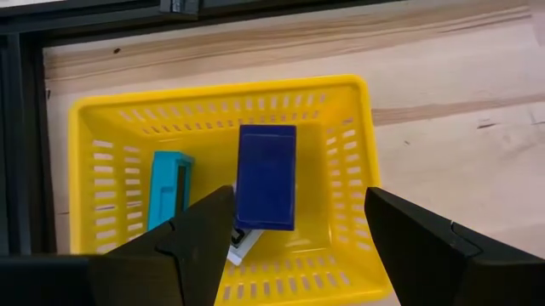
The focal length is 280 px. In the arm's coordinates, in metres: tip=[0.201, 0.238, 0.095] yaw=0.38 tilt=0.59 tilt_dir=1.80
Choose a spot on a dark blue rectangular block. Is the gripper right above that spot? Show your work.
Dark blue rectangular block: at (266, 177)
Where the gripper would land: (285, 208)
Gap right in the image ≈ -0.011 m
Gap up in the image ≈ 0.017 m
Image right, in the arm's axes = (cos(yaw), sin(yaw)) = (cos(0.38), sin(0.38)) = (0.929, 0.371)
Image up, in the arm's axes = (-sin(yaw), cos(yaw)) = (-0.371, 0.929)
Move = gap right * image right + gap up * image up = -0.011 * (0.929, 0.371) + 0.017 * (-0.371, 0.929) = (-0.017, 0.012) m
Goal = tip + move = (0.201, 0.238) + (-0.017, 0.012) = (0.184, 0.250) m
Length of the move = sqrt((-0.017)^2 + 0.012^2) = 0.021 m
Lined up (within 0.02 m)? 0.021 >= 0.02, so no
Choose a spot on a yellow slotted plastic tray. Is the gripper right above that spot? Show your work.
Yellow slotted plastic tray: at (349, 170)
Where the gripper would land: (285, 208)
Gap right in the image ≈ 0.038 m
Gap up in the image ≈ 0.022 m
Image right, in the arm's axes = (cos(yaw), sin(yaw)) = (cos(0.38), sin(0.38)) = (0.929, 0.371)
Image up, in the arm's axes = (-sin(yaw), cos(yaw)) = (-0.371, 0.929)
Move = gap right * image right + gap up * image up = 0.038 * (0.929, 0.371) + 0.022 * (-0.371, 0.929) = (0.027, 0.035) m
Goal = tip + move = (0.201, 0.238) + (0.027, 0.035) = (0.228, 0.273) m
Length of the move = sqrt(0.027^2 + 0.035^2) = 0.044 m
Lined up (within 0.02 m)? 0.044 >= 0.02, so no
